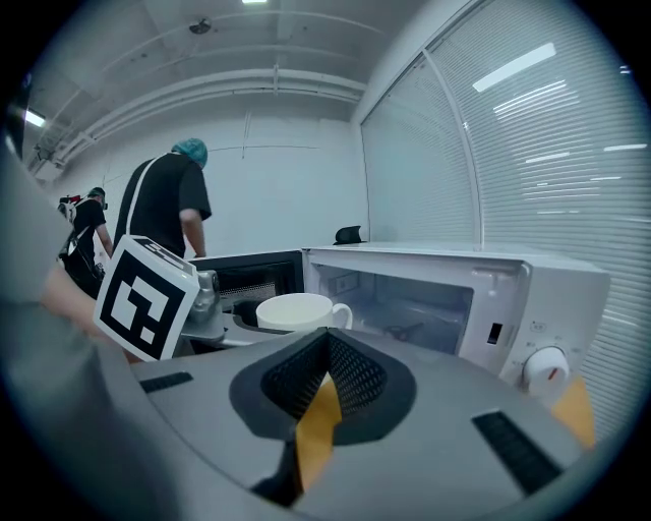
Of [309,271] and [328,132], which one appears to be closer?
[309,271]

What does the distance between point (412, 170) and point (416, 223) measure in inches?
16.08

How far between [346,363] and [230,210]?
1.923 metres

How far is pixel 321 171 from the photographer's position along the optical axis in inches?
70.04

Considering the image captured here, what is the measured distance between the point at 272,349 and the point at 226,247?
1855mm

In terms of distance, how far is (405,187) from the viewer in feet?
3.587

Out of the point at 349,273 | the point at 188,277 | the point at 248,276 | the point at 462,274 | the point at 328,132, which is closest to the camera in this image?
the point at 188,277

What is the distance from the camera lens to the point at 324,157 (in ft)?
5.835

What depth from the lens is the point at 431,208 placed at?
0.882m

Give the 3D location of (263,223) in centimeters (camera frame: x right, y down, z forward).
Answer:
(-72.1, -38.5, 164.9)

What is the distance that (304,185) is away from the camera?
68.48 inches

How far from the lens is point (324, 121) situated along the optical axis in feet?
5.736

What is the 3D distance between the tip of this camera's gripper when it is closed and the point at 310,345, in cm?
2.2

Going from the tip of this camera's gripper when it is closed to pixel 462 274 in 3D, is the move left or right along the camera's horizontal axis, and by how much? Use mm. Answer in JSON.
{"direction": "right", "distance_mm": 144}

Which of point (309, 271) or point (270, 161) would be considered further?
point (270, 161)

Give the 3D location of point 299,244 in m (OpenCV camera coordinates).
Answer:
(-0.327, -0.147, 1.772)

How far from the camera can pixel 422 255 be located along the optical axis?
157 millimetres

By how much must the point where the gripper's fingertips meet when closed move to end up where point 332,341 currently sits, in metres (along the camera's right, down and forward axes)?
(0.010, 0.003, -0.012)

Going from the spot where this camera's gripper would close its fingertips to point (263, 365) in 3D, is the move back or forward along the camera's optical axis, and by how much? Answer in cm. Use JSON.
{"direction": "back", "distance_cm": 4.8}

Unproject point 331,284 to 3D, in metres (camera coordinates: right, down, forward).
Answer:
(0.010, 0.074, 0.418)

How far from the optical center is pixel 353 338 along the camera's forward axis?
0.087m

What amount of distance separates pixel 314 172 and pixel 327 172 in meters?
0.156

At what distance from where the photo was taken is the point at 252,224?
1.616 metres

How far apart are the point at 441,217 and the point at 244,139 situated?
2236 millimetres

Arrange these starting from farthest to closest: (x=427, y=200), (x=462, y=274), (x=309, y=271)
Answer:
1. (x=427, y=200)
2. (x=309, y=271)
3. (x=462, y=274)

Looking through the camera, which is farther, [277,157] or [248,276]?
[277,157]

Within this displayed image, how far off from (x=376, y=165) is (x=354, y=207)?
22.71 inches
